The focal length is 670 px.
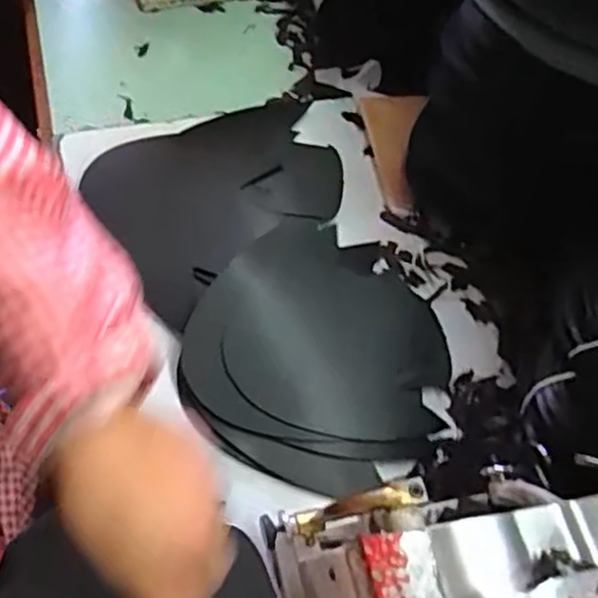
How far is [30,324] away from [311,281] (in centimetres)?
32.9

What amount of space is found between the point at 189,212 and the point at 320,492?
0.27 meters

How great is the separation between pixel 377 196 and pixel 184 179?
19.0 centimetres

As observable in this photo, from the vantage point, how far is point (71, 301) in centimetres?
33.5

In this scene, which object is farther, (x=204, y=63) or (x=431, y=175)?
(x=204, y=63)

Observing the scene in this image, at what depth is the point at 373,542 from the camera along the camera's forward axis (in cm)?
40.0

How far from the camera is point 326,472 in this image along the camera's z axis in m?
0.54

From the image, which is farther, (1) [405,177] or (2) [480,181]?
(1) [405,177]

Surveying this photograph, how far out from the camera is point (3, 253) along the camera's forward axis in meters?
0.32

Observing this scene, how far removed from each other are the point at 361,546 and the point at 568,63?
0.34 meters

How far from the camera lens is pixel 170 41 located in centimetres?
71.9

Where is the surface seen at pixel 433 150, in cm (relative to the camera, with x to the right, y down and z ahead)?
(11.1, -12.9, 59.9)

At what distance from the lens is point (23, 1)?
0.70m

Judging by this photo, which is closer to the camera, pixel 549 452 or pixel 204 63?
pixel 549 452

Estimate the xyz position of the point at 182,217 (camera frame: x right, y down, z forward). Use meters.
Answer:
(-0.111, -0.077, 0.619)

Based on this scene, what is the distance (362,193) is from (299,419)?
0.785 feet

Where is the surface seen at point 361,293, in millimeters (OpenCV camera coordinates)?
(52, -6, 615)

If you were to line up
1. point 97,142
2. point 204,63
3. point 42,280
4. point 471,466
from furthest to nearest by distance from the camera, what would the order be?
point 204,63
point 97,142
point 471,466
point 42,280

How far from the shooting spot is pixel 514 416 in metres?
0.59

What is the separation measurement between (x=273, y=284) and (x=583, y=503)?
0.948 ft

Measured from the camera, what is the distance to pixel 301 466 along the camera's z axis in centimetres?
54.2

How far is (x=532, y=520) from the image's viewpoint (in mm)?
422

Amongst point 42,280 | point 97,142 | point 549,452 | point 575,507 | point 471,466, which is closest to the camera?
point 42,280
